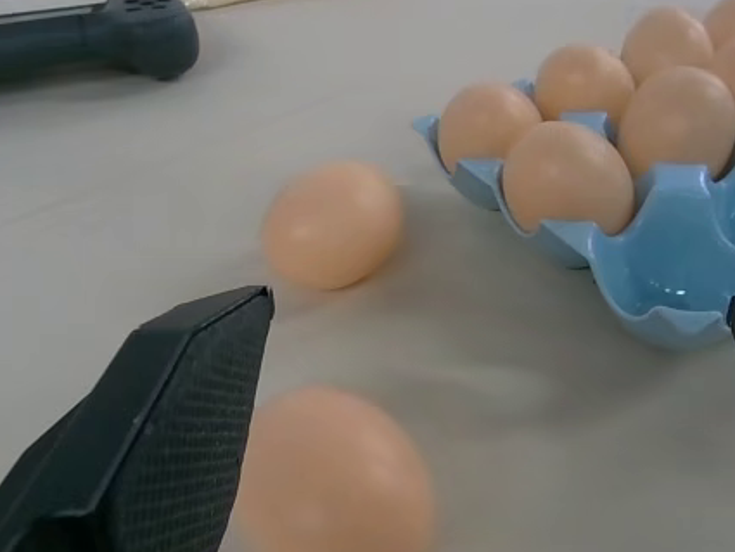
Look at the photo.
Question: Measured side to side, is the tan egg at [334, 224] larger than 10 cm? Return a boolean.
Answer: false

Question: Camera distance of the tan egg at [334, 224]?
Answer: 21.3 cm

